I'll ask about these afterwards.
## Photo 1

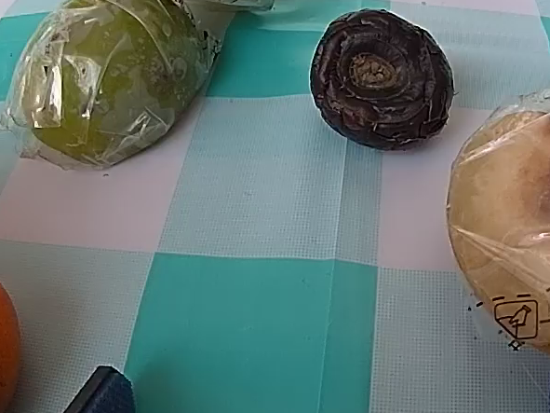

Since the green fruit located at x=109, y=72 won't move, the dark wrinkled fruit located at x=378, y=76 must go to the left in the image to meet it.
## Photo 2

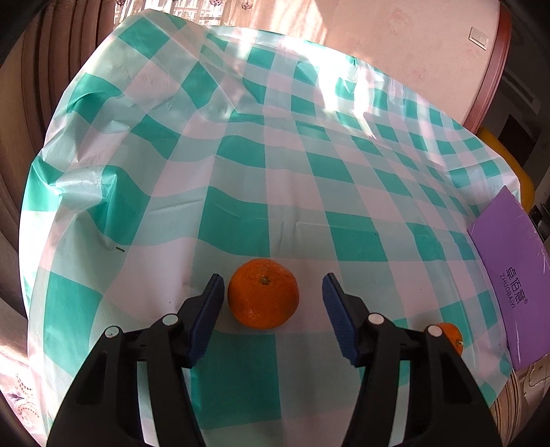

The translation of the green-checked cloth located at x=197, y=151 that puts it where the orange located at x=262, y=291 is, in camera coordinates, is 8.3 centimeters to the right, 12.0 centimeters down and 12.0 centimeters back.
